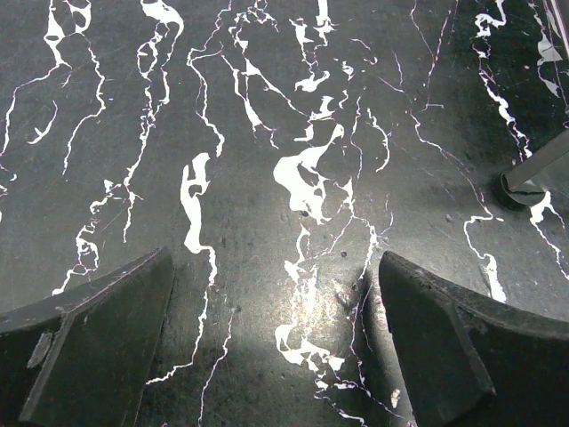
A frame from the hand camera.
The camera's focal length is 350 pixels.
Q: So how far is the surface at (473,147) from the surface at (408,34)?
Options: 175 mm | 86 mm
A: 86 mm
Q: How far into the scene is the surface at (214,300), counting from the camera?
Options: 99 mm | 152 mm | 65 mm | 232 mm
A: 152 mm
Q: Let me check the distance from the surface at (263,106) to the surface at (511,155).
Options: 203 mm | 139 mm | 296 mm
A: 139 mm
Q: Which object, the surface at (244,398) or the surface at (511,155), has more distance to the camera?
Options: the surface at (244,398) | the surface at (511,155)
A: the surface at (511,155)
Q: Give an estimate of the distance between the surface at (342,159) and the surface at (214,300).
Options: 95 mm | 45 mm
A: 95 mm
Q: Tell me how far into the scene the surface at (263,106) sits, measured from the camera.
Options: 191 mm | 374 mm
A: 191 mm
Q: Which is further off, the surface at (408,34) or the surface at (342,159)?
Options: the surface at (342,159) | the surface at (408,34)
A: the surface at (408,34)
